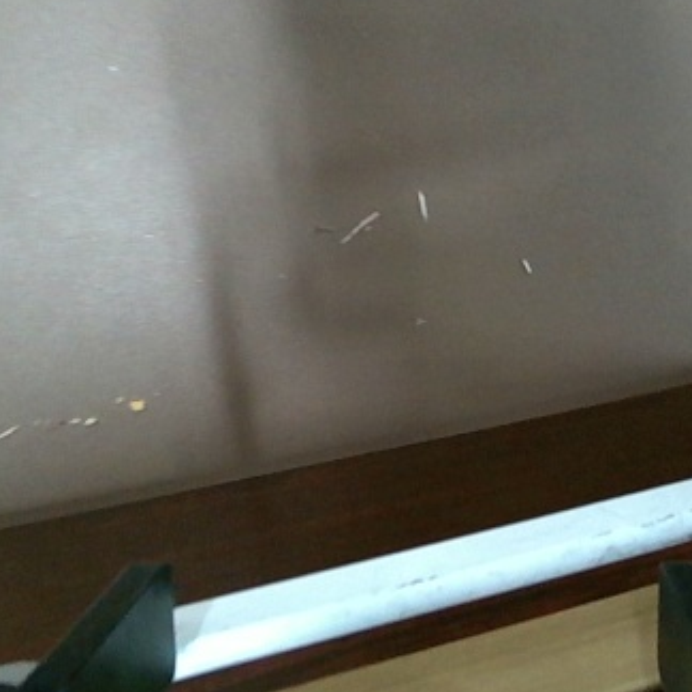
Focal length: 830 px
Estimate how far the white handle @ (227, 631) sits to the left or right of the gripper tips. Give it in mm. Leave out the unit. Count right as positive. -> -34
